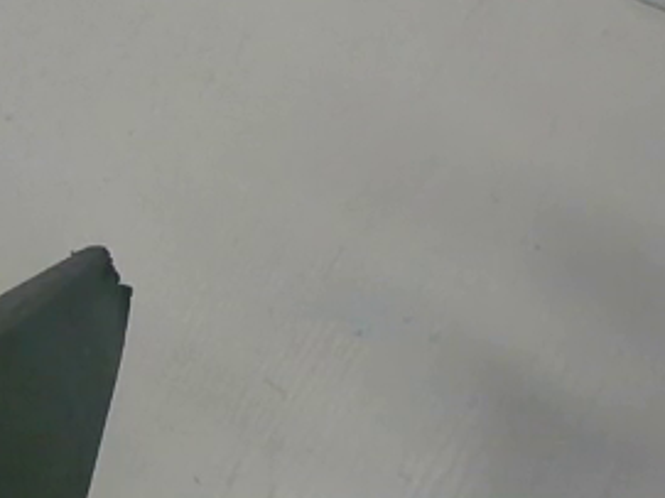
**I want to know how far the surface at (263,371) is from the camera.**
Approximately 362 millimetres.

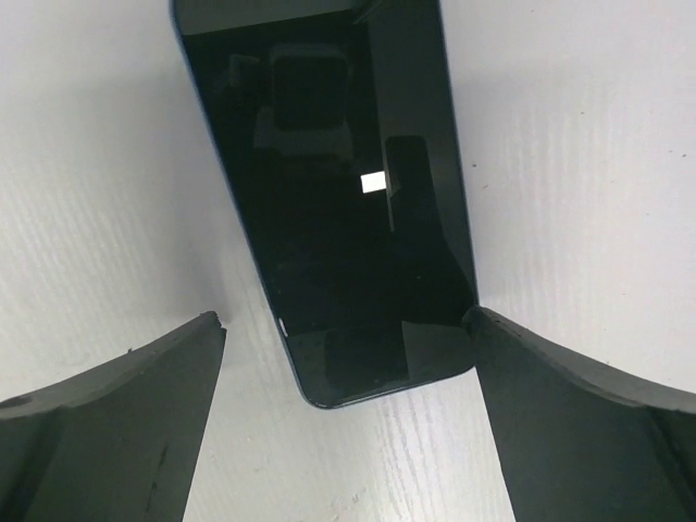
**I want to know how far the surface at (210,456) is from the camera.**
Approximately 181 millimetres.

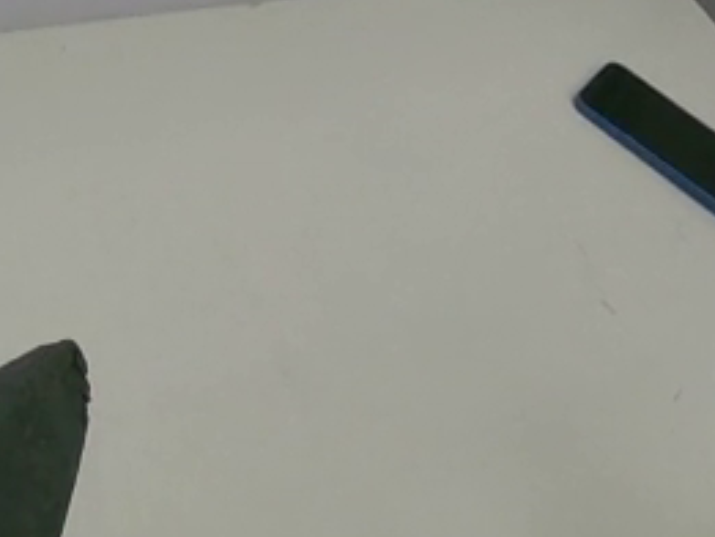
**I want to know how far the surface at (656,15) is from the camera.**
Approximately 865 millimetres.

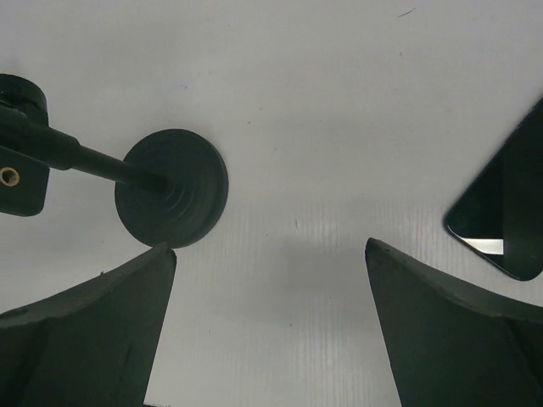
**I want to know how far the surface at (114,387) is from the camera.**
Approximately 93 millimetres.

